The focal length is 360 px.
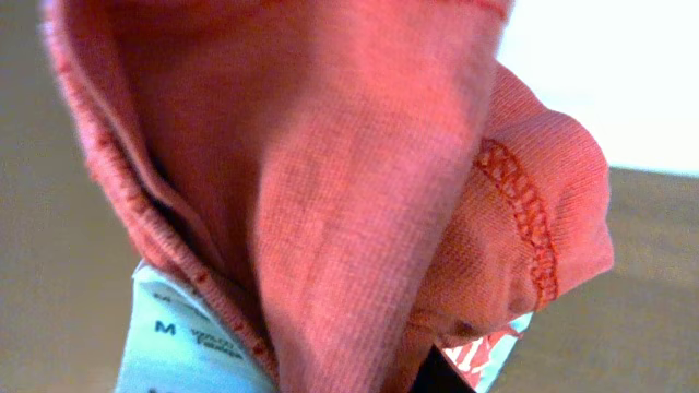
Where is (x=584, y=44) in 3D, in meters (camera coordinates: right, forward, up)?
(0.228, 0.343, 0.150)

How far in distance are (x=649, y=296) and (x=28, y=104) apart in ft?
2.673

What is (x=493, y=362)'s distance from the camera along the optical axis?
40.4 cm

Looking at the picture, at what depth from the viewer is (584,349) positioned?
41.0cm

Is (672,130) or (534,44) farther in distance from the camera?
(672,130)

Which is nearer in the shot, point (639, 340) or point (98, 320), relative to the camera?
point (639, 340)

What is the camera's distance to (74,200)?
1.486 feet

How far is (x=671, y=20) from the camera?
29.9 centimetres

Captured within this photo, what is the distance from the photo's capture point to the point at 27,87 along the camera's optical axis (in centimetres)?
46.7

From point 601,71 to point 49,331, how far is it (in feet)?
2.299

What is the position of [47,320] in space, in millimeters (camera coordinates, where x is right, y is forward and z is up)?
(-376, 434, -152)

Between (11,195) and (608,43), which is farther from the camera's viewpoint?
(11,195)

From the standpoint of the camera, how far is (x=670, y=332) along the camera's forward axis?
393mm

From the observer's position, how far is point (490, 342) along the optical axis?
1.243 feet

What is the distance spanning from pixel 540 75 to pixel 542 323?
296 mm

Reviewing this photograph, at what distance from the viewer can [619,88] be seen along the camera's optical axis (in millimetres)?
373

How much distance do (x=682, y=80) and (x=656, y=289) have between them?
23.8cm
